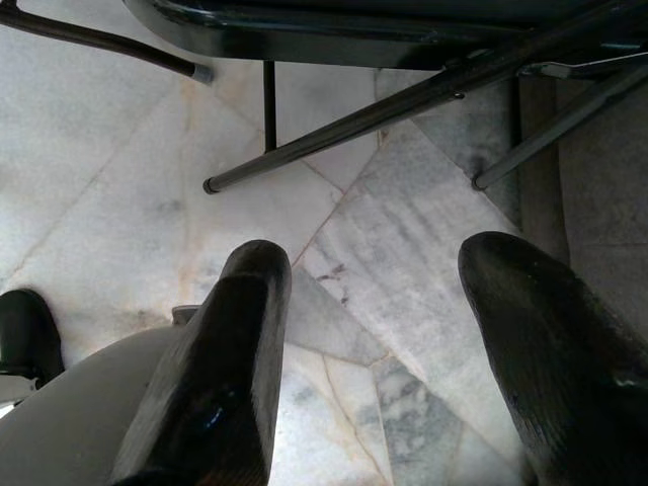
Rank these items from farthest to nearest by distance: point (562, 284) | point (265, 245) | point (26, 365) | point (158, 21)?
point (26, 365) → point (158, 21) → point (265, 245) → point (562, 284)

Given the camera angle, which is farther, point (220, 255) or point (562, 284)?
point (220, 255)

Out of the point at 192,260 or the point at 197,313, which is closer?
the point at 197,313

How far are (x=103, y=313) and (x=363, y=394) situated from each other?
41.9 cm

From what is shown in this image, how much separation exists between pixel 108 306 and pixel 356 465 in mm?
458

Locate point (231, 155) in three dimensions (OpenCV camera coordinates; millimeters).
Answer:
(-145, -131, 620)

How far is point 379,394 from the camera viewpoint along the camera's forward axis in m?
0.657

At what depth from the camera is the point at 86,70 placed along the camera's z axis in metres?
0.599

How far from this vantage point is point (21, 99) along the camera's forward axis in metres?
0.592

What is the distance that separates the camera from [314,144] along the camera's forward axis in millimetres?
391

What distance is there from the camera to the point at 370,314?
655mm

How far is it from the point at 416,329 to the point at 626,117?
16.27 inches

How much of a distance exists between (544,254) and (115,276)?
63.6 cm

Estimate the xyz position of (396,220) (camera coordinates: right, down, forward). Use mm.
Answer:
(113, -34, 660)

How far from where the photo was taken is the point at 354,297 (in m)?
0.653

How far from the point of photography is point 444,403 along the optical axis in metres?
0.668

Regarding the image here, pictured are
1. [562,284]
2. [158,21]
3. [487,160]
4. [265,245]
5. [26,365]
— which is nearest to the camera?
[562,284]

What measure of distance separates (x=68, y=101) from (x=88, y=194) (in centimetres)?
14.1

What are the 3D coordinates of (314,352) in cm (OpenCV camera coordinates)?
(-1.9, 17.7, 64.7)

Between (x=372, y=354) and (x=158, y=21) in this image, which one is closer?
(x=158, y=21)

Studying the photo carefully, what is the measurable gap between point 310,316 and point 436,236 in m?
0.243

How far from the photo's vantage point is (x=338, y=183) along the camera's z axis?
64.9 centimetres

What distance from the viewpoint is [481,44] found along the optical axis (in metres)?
0.248
